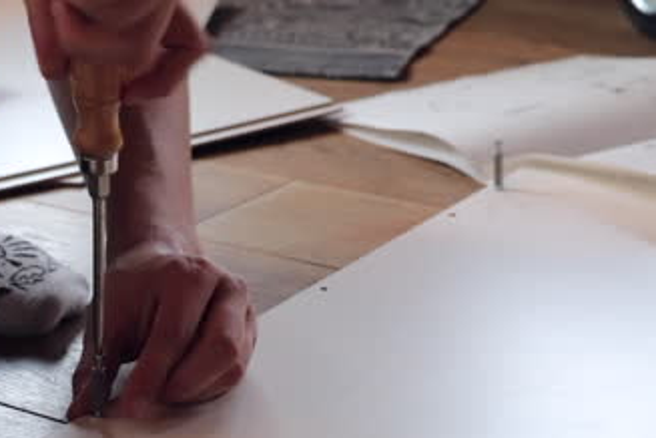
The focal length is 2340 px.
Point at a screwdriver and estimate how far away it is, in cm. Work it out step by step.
Pixel: (99, 175)
Edge pixels: (95, 67), (99, 416)
Size in the image = sqrt((99 - 95)^2 + (416 - 67)^2) = 349 px
Physical size ≈ 19.4 cm
Depth = focal length * physical size / size in the image = 2340 * 19.4 / 349 = 130.1 cm
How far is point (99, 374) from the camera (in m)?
1.433
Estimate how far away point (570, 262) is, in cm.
169.5
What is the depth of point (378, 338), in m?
1.549
